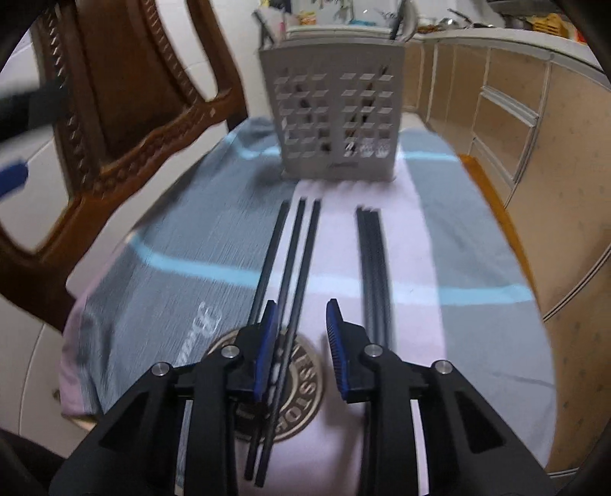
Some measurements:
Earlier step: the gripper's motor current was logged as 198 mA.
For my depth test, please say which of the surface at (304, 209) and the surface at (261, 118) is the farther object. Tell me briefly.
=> the surface at (261, 118)
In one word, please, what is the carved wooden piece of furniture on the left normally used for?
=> Sitting
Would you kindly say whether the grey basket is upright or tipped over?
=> Upright
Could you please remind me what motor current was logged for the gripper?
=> 198 mA
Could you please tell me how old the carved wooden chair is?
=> Can't tell from the photo.
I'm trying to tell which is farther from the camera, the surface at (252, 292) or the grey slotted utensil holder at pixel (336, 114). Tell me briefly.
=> Probably the grey slotted utensil holder at pixel (336, 114).
